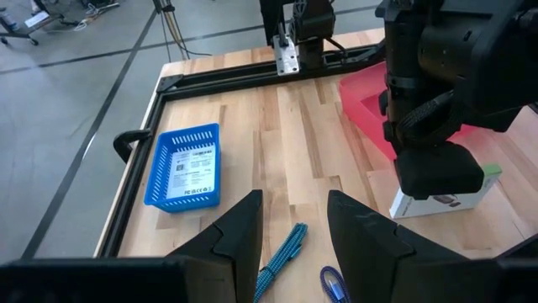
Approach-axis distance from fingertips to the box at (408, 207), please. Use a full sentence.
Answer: Only counting the approach direction, the box at (408, 207) is forward of the fingertip plane by 0.234 m.
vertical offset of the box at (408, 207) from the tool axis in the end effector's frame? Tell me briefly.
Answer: Move 0.143 m down.
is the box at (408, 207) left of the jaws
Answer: No.
